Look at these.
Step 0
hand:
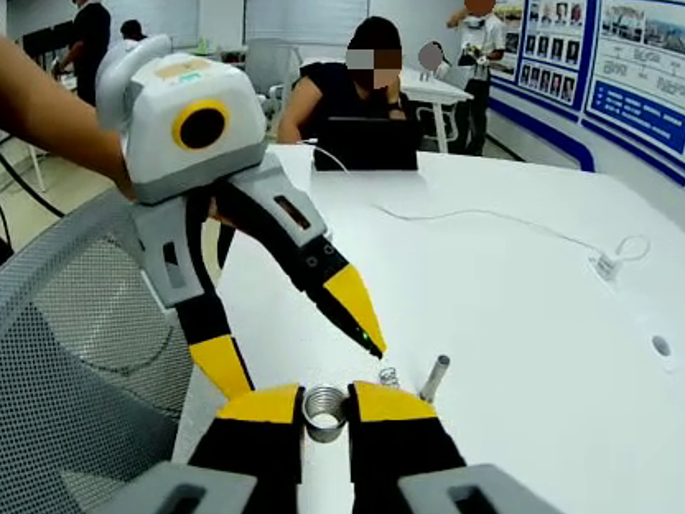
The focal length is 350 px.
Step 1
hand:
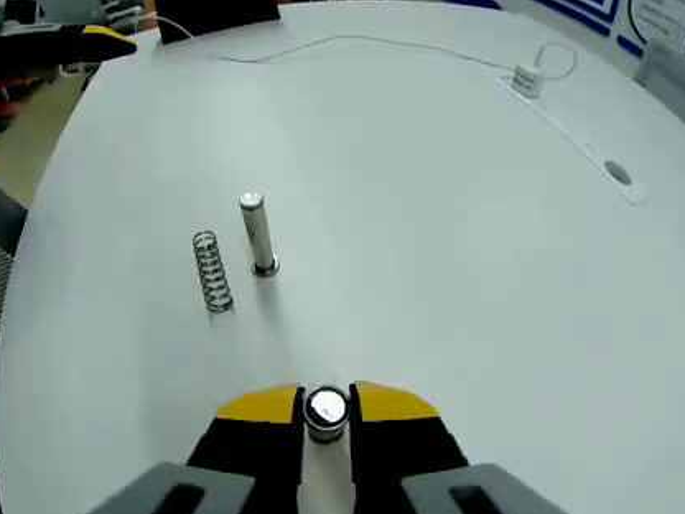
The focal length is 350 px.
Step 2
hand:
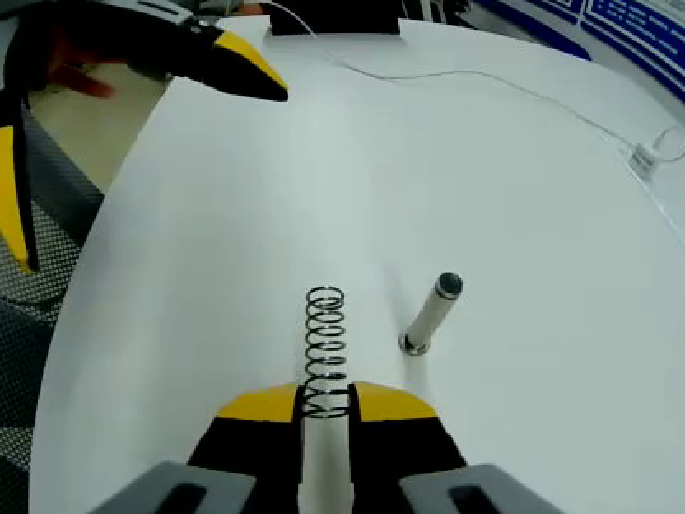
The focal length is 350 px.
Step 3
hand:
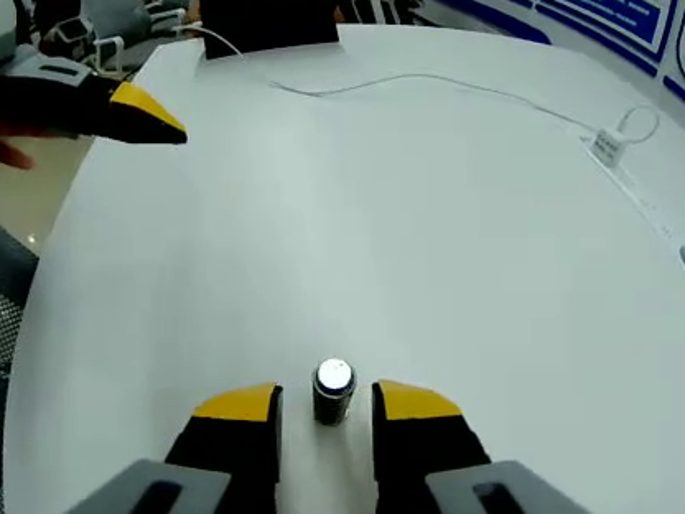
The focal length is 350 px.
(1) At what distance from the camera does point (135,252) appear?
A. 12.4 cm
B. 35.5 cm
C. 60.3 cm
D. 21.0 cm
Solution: D.
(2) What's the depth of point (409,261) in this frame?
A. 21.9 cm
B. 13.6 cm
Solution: A.
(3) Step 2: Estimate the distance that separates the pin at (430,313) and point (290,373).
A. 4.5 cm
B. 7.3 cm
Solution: B.
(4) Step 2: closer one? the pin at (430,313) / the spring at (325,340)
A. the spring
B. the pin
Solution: B.
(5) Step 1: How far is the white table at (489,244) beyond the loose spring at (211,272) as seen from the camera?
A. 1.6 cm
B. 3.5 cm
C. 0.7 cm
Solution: B.
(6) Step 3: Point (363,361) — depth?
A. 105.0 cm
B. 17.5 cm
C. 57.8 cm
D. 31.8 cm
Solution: B.
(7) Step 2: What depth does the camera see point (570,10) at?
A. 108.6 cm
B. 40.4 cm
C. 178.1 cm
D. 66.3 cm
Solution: C.
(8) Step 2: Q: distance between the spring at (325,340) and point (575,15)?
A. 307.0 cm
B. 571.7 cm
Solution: A.
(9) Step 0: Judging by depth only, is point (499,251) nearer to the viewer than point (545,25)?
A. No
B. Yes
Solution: B.
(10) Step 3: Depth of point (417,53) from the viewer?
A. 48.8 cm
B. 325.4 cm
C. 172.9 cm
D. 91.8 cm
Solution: A.
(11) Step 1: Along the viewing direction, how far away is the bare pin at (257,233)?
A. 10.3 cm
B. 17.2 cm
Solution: B.
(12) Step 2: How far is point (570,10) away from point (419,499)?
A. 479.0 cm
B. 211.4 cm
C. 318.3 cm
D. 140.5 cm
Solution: C.
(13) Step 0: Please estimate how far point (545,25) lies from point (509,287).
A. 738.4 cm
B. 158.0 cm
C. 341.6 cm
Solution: C.
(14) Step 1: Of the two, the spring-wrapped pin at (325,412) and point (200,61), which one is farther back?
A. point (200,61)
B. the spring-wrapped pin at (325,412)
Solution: A.
